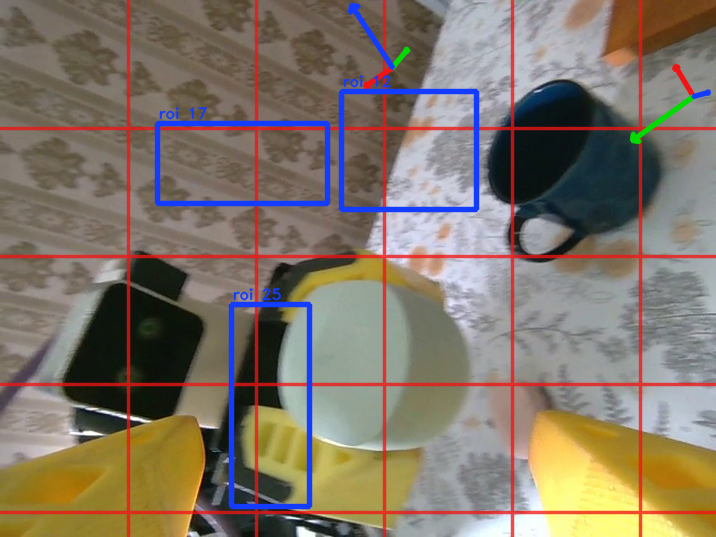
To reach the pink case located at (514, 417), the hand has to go right.
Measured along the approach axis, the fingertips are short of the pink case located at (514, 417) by 0.177 m.
